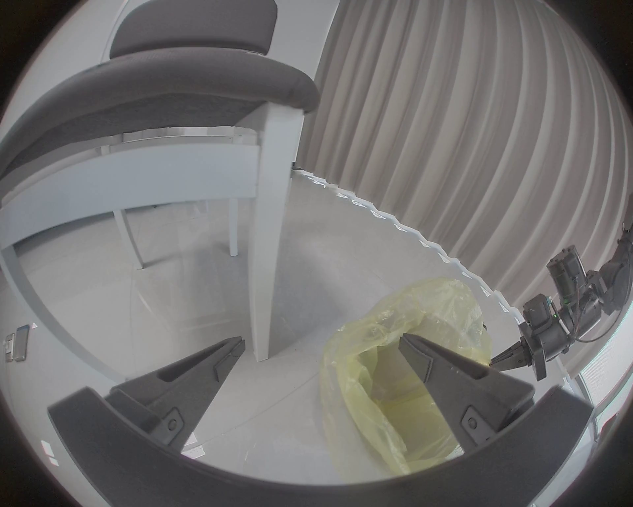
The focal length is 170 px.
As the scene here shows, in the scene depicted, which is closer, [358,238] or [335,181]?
[358,238]

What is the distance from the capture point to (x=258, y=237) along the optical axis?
0.498 feet

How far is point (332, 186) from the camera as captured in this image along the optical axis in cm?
163.7

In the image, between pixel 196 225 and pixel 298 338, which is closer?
pixel 298 338

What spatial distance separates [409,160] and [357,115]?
641 mm

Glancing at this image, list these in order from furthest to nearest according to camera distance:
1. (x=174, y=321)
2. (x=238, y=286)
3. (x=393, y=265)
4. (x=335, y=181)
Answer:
(x=335, y=181), (x=393, y=265), (x=238, y=286), (x=174, y=321)

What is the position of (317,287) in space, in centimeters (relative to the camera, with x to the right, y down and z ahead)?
(-0.1, 10.8, 55.1)

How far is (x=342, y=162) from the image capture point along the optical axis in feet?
4.892

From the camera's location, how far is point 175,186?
3.52 inches

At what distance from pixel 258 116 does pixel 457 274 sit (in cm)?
121.6

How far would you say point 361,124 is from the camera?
1.199 metres

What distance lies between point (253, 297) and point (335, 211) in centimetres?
103.6

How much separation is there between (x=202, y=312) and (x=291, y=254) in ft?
1.215

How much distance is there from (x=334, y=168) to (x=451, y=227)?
113.6cm

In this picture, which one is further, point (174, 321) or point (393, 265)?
point (393, 265)

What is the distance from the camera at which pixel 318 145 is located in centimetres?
161.7

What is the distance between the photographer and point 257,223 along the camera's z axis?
14.3 cm

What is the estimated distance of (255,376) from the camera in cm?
29.8

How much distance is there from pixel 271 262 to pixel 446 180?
1.302 metres

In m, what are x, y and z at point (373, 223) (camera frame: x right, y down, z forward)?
(0.386, -0.213, 1.142)

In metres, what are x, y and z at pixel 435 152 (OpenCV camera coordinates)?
(0.777, -0.670, 0.888)

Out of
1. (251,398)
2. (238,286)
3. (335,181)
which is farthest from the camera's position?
(335,181)

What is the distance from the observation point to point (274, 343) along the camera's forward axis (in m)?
0.371
